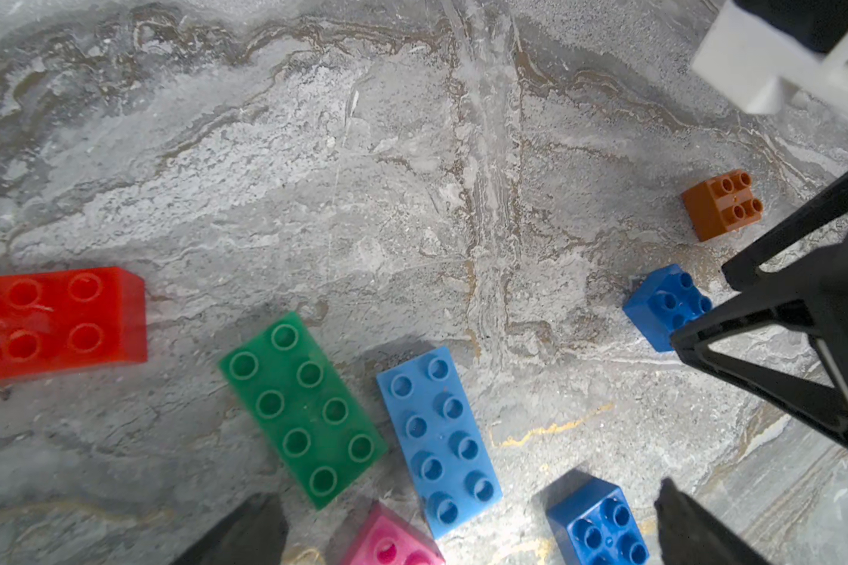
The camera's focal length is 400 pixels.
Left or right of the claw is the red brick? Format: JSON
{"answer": "left"}

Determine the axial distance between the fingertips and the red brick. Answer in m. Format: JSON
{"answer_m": 0.05}

